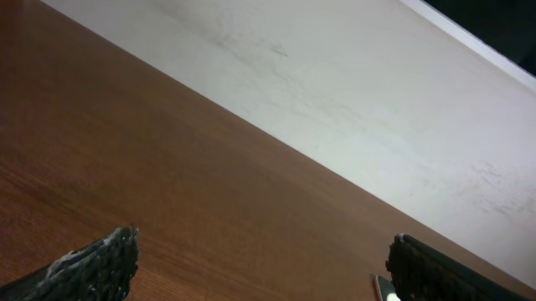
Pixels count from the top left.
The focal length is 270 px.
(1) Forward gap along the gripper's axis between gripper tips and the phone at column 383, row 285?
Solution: About 205 millimetres
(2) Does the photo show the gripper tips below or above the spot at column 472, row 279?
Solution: Above
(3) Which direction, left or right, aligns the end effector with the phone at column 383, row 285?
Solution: Right
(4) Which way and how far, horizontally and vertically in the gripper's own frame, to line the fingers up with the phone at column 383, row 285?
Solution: 174 millimetres to the right, 287 millimetres down
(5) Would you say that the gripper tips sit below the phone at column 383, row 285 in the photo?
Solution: No
